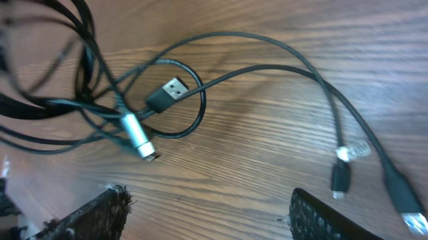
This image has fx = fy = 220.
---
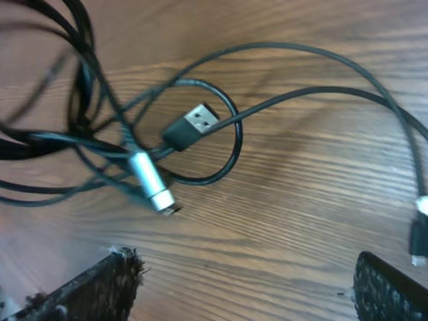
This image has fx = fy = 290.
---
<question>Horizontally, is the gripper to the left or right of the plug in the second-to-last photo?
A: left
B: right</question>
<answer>A</answer>
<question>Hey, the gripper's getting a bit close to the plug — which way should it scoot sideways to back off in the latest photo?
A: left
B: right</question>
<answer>A</answer>
